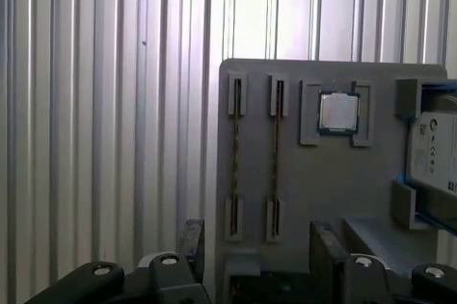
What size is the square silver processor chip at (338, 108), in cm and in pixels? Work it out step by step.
Actual size ≈ 3.5 cm
Edge pixels: (337, 133), (340, 92)
Size in pixels = √((340 − 337)² + (133 − 92)²) = 41 px
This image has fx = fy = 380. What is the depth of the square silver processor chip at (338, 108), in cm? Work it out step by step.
Depth = focal length × actual size / size in pixels = 380 × 3.5 / 41 = 32.4 cm
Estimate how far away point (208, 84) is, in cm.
34.7
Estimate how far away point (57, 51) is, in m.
0.35
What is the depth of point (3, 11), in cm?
34.5
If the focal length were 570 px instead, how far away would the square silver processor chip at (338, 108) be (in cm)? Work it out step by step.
Depth = focal length × actual size / size in pixels = 570 × 3.5 / 41 = 48.7 cm
